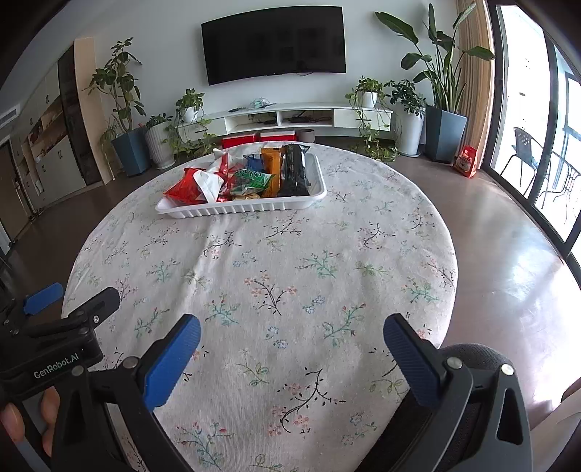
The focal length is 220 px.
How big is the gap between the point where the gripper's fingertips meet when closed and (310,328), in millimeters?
71

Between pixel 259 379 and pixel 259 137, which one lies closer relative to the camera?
pixel 259 379

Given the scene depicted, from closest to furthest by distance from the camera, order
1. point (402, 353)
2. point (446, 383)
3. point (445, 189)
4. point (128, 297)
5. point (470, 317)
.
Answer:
point (446, 383), point (402, 353), point (128, 297), point (470, 317), point (445, 189)

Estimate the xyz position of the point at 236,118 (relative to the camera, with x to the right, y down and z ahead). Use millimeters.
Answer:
(-560, -1354, 1923)

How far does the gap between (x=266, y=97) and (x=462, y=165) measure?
2.019m

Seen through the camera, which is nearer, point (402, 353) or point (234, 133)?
point (402, 353)

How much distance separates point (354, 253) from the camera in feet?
0.841

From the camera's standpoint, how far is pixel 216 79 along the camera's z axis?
163.3 centimetres

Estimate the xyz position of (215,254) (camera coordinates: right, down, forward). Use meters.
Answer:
(-0.096, 0.003, 0.270)

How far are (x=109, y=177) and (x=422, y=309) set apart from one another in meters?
3.413

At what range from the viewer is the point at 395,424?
113mm

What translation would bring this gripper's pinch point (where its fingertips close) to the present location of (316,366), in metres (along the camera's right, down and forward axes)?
(0.019, 0.055, 0.033)

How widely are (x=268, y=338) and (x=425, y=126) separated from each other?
2384 millimetres

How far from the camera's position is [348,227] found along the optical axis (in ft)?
0.963

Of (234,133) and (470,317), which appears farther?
(234,133)

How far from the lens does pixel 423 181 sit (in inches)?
56.66

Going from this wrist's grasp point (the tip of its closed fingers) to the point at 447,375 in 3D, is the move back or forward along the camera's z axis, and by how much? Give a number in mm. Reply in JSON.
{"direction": "back", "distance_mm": 74}

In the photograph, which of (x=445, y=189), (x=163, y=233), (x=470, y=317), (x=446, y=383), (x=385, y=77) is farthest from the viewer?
(x=385, y=77)

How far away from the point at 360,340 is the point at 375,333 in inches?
0.61

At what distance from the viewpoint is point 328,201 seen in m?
0.345

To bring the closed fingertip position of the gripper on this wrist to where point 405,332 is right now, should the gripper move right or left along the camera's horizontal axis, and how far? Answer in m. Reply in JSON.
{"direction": "right", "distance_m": 0.049}

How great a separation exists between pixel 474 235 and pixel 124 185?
3.178m

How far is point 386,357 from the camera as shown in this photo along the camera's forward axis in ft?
0.513

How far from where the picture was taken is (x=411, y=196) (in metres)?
0.349

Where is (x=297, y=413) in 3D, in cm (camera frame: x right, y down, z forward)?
(0.4, 11.8, 13.3)

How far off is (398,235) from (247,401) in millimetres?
261

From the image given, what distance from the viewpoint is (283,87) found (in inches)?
69.28
